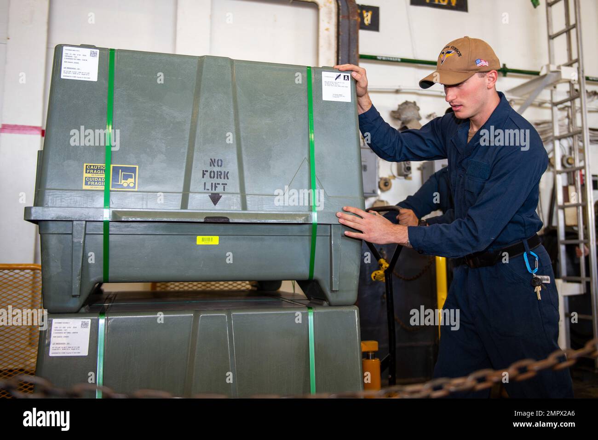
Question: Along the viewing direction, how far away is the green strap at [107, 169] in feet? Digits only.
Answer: 5.5

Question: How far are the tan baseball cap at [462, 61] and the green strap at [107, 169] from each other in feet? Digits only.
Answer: 3.5

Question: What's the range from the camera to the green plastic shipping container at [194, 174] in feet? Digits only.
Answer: 5.7

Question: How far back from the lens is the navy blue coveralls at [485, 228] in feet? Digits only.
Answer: 6.2

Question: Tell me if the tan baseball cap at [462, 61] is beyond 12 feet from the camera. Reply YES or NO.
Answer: NO

